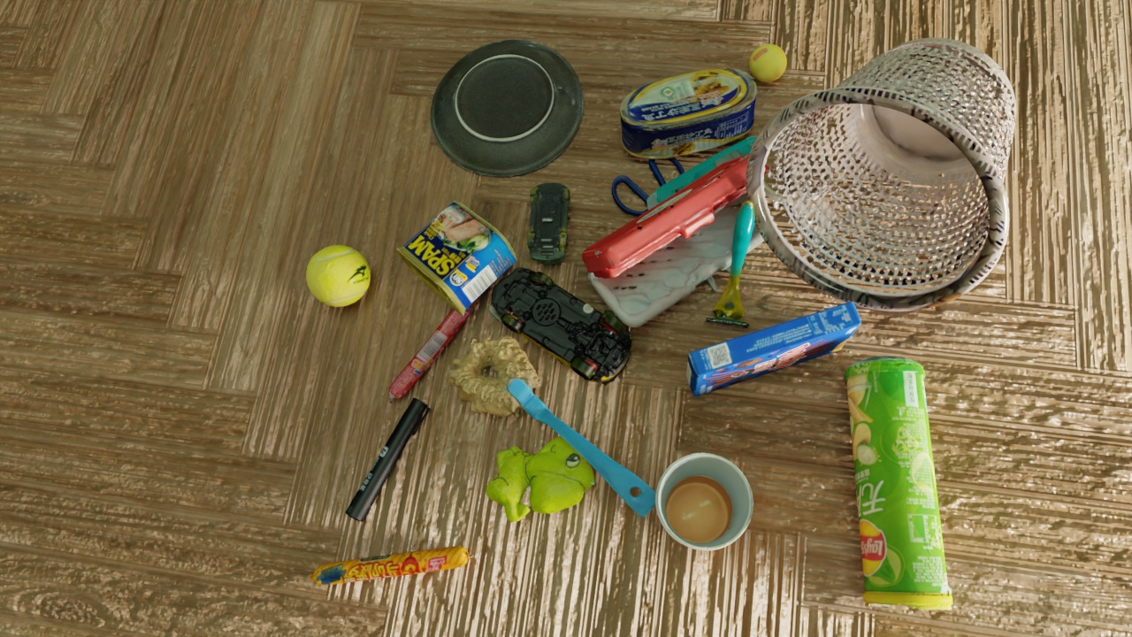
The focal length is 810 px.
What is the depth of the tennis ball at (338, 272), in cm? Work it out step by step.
Edges: (305, 276), (371, 276)
True size across the line of sight ≈ 6.9 cm
Apparent size = 371 - 305 = 66 px
Distance from the camera = focal length × true size / apparent size = 810 × 6.9 / 66 = 84.7 cm
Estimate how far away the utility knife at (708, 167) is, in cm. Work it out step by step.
Edges: (646, 201), (754, 141)
True size across the line of sight ≈ 13.2 cm
Apparent size = √((754 - 646)² + (201 - 141)²) = 124 px
Distance from the camera = focal length × true size / apparent size = 810 × 13.2 / 124 = 86.2 cm
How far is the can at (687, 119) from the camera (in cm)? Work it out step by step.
Edges: (621, 128), (755, 99)
True size across the line of sight ≈ 14.8 cm
Apparent size = √((755 - 621)² + (128 - 99)²) = 137 px
Distance from the camera = focal length × true size / apparent size = 810 × 14.8 / 137 = 87.5 cm
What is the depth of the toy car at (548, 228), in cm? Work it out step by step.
Edges: (550, 183), (546, 264)
True size across the line of sight ≈ 8.7 cm
Apparent size = √((550 - 546)² + (264 - 183)²) = 81 px
Distance from the camera = focal length × true size / apparent size = 810 × 8.7 / 81 = 87.0 cm
